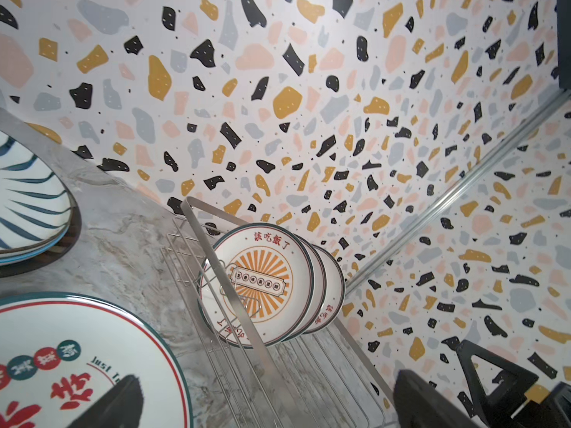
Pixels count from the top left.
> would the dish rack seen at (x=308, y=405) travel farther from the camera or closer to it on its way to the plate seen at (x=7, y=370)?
closer
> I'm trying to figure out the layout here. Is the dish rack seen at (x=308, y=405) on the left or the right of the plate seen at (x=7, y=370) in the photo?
right
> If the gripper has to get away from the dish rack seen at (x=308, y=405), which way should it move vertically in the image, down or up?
up
